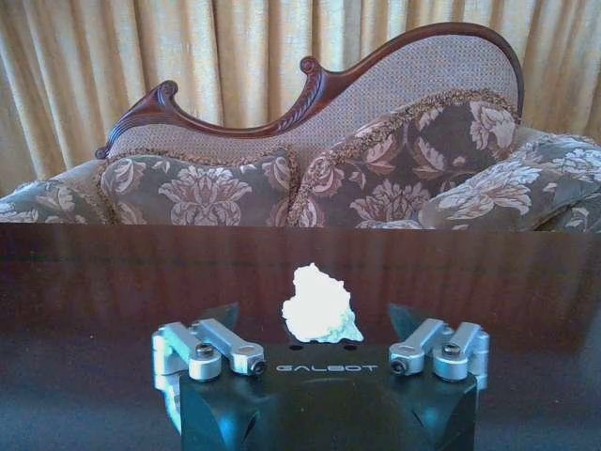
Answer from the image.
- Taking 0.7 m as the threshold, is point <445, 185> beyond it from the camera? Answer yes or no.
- Yes
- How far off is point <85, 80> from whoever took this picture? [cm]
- 194 cm
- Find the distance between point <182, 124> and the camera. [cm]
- 146 cm
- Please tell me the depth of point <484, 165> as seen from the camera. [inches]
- 45 in
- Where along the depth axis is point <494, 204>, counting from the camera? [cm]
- 91 cm
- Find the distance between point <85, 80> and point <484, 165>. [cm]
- 197 cm
